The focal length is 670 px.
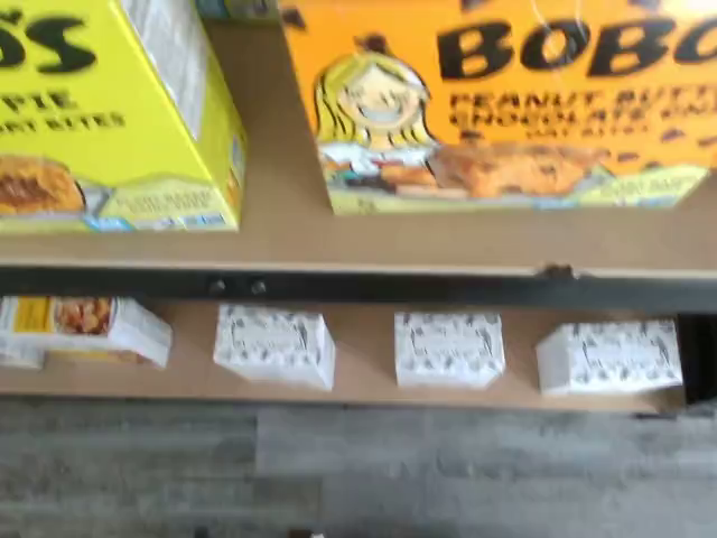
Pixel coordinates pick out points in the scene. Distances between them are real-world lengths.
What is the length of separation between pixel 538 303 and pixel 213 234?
0.529ft

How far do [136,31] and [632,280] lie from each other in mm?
218

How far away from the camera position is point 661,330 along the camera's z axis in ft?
2.39

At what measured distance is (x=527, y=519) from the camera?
91.0 centimetres

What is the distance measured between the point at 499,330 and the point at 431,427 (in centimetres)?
25.9

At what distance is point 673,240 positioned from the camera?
290 millimetres

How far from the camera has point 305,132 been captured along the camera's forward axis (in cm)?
31.9

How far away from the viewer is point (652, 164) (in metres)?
0.25

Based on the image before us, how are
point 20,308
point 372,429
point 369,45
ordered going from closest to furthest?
1. point 369,45
2. point 20,308
3. point 372,429

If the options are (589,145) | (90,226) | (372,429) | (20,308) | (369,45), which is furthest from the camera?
(372,429)

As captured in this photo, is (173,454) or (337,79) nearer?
(337,79)

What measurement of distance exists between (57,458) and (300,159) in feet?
2.71

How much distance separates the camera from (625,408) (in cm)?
87.6

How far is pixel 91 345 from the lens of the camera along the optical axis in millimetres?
786

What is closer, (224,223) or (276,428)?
(224,223)

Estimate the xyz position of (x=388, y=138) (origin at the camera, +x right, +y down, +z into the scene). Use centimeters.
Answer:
(0.7, -4.9, 23.2)

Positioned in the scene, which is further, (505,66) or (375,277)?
(375,277)

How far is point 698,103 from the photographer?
0.21m

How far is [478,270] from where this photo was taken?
0.30 m

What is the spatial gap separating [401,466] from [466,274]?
2.235 feet

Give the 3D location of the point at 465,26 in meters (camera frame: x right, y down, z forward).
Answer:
(0.025, -0.066, 0.176)

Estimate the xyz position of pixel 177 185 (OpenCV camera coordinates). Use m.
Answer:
(-0.074, -0.037, 0.265)

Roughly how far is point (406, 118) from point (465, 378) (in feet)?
1.91
